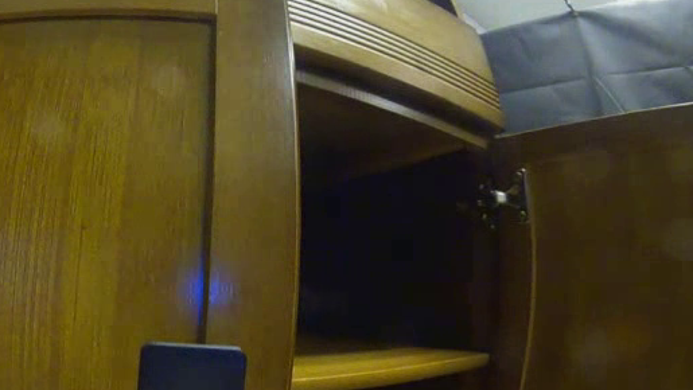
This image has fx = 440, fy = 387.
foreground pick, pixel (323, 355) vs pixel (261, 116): pixel (261, 116)
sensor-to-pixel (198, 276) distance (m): 0.144
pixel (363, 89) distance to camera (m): 0.327
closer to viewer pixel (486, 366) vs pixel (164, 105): pixel (164, 105)
